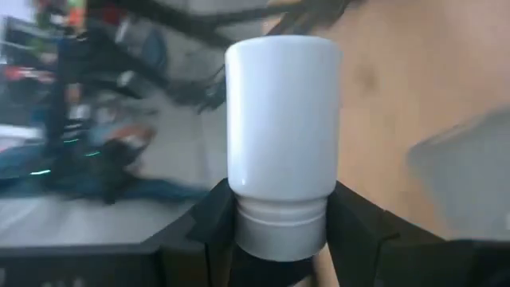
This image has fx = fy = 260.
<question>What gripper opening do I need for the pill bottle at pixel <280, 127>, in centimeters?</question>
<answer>3.6 cm</answer>
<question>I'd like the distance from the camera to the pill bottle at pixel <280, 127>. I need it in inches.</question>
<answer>2.9 in</answer>
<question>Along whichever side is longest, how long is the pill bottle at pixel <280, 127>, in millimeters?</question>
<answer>67 mm</answer>
